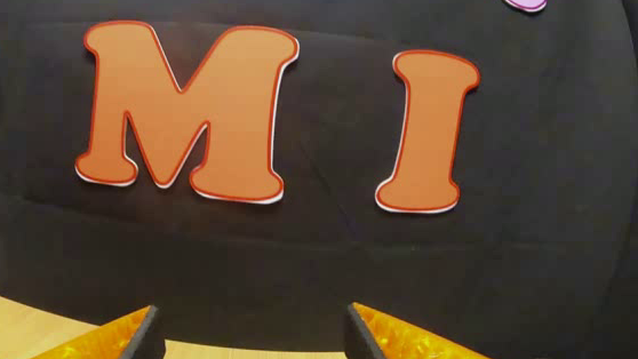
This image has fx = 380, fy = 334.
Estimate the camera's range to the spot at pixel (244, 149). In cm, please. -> 53.0 centimeters
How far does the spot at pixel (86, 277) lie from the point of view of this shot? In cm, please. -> 56.8 centimeters
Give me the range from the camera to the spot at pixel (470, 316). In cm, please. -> 71.3 centimeters
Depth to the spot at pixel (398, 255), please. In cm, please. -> 62.8 centimeters
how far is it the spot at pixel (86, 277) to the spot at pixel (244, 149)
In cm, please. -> 41.8 centimeters
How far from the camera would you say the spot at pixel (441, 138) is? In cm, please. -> 57.1 centimeters
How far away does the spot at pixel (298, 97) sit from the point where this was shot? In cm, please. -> 52.2 centimeters
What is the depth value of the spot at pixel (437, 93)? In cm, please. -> 55.0 centimeters
